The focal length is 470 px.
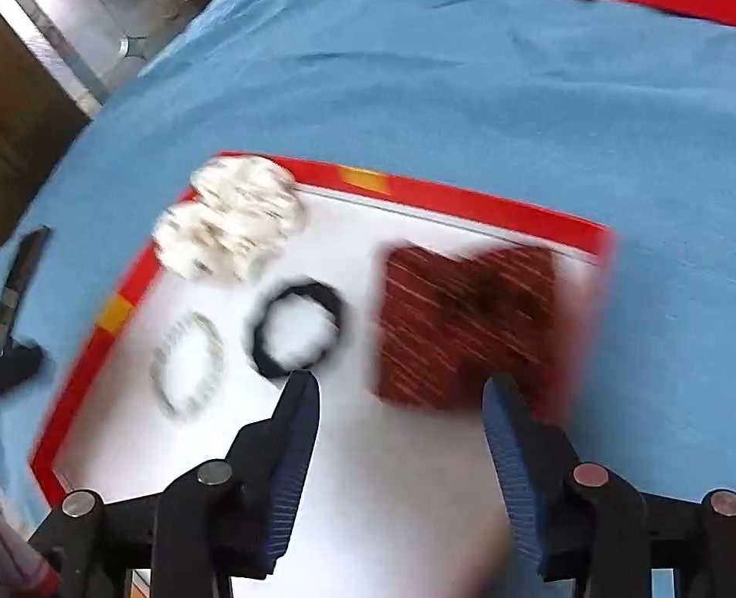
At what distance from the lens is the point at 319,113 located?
34.5 centimetres

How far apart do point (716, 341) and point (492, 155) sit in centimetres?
16.5

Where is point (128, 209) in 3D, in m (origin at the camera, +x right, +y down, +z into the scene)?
(-0.220, -0.078, 0.387)

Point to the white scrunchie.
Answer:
(230, 218)

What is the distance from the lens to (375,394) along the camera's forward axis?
0.213 meters

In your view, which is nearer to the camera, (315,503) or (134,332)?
(315,503)

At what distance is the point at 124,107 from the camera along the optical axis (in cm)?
53.7

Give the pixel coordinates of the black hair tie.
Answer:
(296,325)

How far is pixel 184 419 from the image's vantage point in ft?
0.804

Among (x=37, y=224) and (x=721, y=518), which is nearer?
(x=721, y=518)

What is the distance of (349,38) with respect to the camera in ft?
1.287

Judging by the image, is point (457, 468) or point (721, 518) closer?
point (721, 518)

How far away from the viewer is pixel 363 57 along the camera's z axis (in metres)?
0.364

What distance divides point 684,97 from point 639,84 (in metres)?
0.033

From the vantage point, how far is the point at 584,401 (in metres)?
0.183

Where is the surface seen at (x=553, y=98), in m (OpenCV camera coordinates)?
(0.115, -0.124, 0.258)

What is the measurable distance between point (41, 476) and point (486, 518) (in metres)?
0.277

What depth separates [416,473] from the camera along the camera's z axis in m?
0.190

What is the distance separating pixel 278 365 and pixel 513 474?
0.532ft
